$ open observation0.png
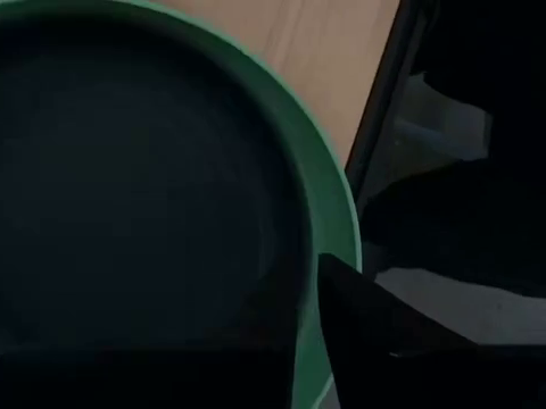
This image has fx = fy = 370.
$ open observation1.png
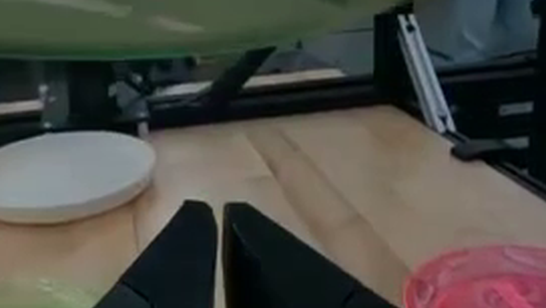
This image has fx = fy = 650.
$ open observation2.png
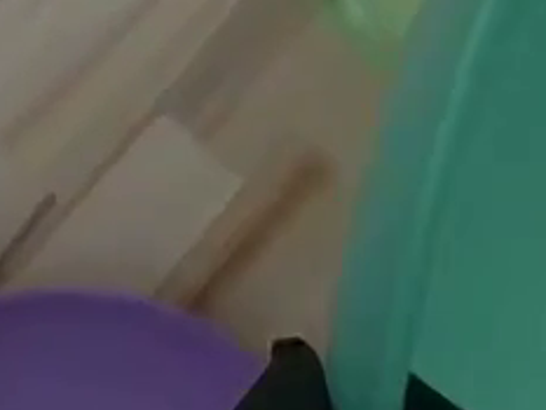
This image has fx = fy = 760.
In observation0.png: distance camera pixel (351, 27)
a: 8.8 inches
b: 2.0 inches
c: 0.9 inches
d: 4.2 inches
a
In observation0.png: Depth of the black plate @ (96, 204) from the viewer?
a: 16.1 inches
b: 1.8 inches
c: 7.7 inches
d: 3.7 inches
c
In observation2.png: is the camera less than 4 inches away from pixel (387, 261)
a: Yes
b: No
a
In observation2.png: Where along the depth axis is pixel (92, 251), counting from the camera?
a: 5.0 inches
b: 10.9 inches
b
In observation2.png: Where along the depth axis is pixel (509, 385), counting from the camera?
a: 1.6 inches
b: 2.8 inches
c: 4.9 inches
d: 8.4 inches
c
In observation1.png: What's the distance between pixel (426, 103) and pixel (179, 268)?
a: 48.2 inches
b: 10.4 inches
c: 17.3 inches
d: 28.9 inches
d
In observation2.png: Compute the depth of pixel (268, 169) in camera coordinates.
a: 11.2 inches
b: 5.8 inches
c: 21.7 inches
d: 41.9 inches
a
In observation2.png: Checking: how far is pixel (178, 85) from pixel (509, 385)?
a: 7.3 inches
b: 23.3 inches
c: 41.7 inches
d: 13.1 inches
a
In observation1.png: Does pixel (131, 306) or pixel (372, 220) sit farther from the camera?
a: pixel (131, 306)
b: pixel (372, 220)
b
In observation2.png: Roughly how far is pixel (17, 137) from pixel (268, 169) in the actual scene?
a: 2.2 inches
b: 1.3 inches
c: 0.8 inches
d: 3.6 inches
d
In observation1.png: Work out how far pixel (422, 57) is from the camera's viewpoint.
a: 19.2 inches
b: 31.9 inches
b
